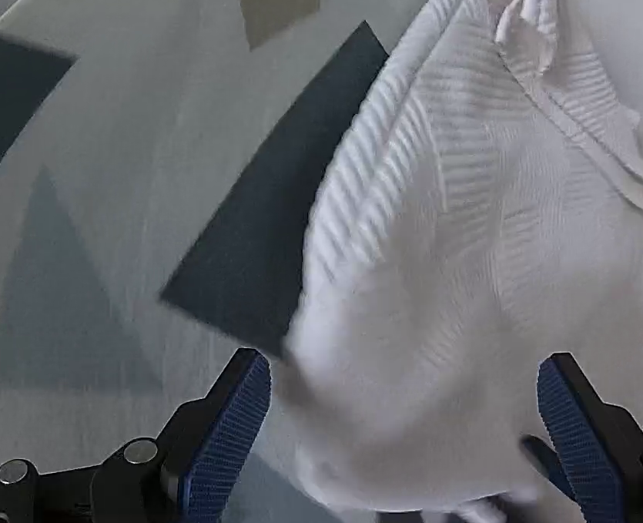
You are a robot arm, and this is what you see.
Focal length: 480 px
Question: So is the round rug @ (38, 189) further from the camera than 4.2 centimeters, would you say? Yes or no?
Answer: Yes

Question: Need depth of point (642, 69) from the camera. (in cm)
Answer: I'd say 34.1 centimeters.

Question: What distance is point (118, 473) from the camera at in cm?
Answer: That's 7.1 centimeters.

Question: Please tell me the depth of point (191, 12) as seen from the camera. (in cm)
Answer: It's about 11.3 centimeters away.

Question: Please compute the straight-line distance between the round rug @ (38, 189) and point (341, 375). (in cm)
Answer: I'd say 10.4 centimeters.

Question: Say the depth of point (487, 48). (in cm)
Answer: It's 19.2 centimeters away.

